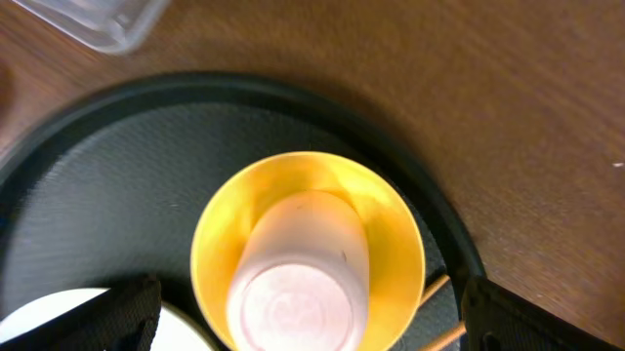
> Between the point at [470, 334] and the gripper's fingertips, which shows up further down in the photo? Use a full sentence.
In the photo, the point at [470, 334] appears further down.
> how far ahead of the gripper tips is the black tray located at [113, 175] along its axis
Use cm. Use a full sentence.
The fingertips would draw even with the black tray after a forward move of 12.5 cm.
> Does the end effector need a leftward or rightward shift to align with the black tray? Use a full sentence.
In the photo, the black tray is found to the left of the gripper.
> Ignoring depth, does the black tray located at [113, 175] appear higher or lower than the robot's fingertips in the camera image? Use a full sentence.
The black tray located at [113, 175] is higher in the camera image.
